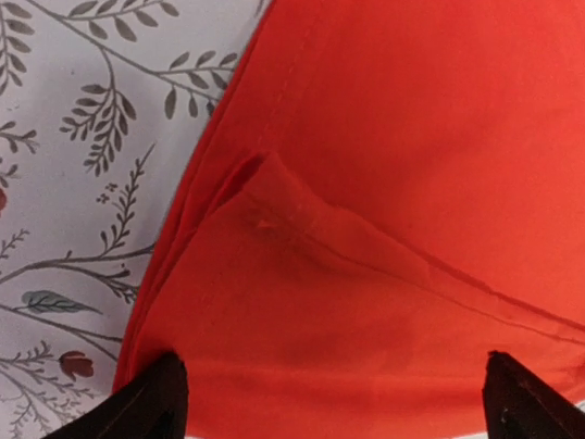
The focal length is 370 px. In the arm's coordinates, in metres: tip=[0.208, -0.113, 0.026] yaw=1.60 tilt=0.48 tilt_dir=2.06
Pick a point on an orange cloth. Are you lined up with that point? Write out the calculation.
Orange cloth: at (435, 179)
Where the gripper would land: (304, 332)
Offset right in the image ≈ 0.048 m
Offset up in the image ≈ 0.046 m
Image right, in the arm's axes = (cos(yaw), sin(yaw)) = (cos(1.60), sin(1.60)) = (-0.029, 1.000)
Image up, in the arm's axes = (-sin(yaw), cos(yaw)) = (-1.000, -0.029)
Move = offset right × image right + offset up × image up = 0.048 × (-0.029, 1.000) + 0.046 × (-1.000, -0.029) = (-0.047, 0.047) m
Goal = tip + move = (0.208, -0.113) + (-0.047, 0.047) = (0.161, -0.066) m
Length of the move = √((-0.047)² + 0.047²) = 0.066 m
Lined up (within 0.02 m)? 0.066 ≥ 0.02, so no
